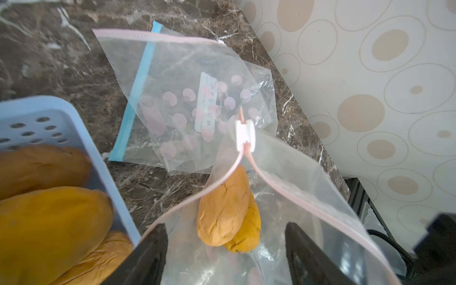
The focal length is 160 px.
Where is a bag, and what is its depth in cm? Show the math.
Location: (186, 96)
Opposite edges: (183, 37), (189, 172)
Apparent span = sqrt((189 - 183)^2 + (172 - 37)^2) = 135 px
Actual span: about 25.9 cm
Distance from the camera = focal length * actual span / apparent span = 160 * 25.9 / 135 = 30.7 cm
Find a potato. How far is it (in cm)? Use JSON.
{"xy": [51, 170], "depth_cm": 13.7}
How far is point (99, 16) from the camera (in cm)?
26.1
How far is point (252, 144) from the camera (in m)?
0.113
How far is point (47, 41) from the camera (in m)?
0.215
